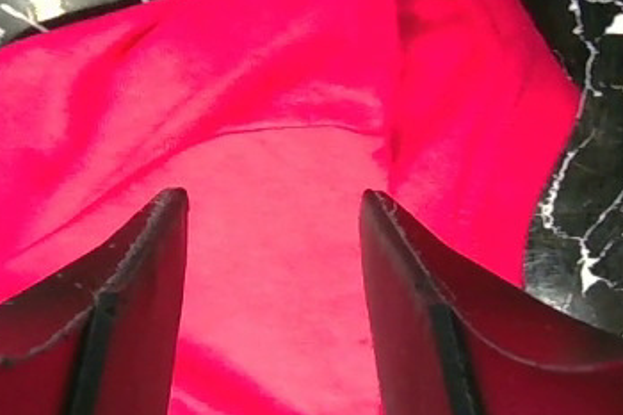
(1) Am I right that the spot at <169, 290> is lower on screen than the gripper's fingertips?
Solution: Yes.
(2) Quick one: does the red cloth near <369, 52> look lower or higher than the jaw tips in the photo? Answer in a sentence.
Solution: In the photo, the red cloth near <369, 52> appears higher than the jaw tips.
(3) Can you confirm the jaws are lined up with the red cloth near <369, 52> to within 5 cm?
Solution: yes
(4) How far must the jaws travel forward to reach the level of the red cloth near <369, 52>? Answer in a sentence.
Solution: The axial distance from the jaws to the red cloth near <369, 52> is 0.042 m.
